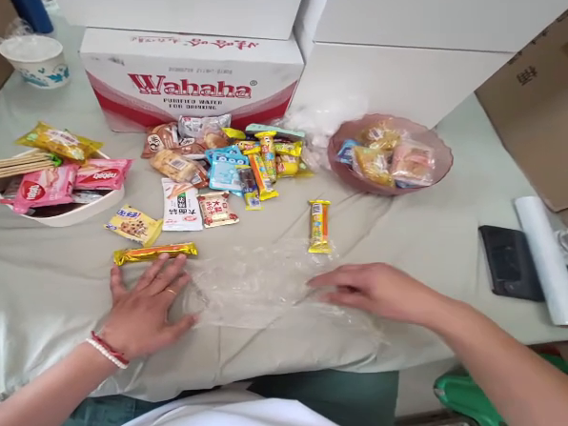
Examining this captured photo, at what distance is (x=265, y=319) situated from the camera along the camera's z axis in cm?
41.6

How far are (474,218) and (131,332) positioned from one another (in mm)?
650

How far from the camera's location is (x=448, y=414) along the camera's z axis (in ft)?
2.804

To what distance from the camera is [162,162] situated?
50.0 centimetres

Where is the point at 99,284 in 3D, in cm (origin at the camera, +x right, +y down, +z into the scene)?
(-26.5, 13.7, 38.8)

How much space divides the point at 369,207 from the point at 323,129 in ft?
0.665

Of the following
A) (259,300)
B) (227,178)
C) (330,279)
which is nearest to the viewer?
(330,279)

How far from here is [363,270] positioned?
14.46 inches

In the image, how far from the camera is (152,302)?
0.348 m

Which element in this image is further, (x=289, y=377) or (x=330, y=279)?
(x=289, y=377)

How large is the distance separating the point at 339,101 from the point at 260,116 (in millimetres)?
146

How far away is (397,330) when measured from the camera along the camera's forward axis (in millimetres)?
479

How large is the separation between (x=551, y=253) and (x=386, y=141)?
36.9cm

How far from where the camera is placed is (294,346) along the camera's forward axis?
0.410 metres

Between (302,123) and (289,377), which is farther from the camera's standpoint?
(302,123)

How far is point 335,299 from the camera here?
38.4 cm

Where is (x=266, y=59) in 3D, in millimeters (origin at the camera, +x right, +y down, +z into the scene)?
(-33, -313, 485)

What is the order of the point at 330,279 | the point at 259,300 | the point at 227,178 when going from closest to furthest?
the point at 330,279 < the point at 259,300 < the point at 227,178

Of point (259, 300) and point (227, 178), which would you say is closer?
point (259, 300)

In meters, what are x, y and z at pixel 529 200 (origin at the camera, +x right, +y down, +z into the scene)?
(0.453, -0.027, 0.660)

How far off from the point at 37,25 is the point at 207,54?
58.0 centimetres

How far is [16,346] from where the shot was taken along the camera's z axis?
0.321 meters

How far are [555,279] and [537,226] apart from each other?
5.00 inches
